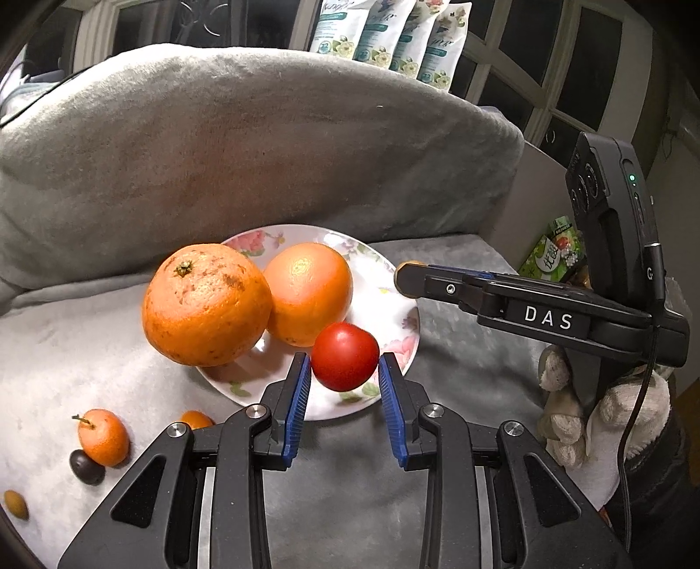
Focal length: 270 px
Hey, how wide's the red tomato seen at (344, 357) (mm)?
Around 30 millimeters, I'd say.
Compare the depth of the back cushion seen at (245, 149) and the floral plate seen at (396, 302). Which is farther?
The floral plate.
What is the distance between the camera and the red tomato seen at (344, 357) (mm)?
It's roughly 110 millimeters from the lens.
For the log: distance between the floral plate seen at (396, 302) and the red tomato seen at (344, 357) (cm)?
I'd say 11.5 centimeters.
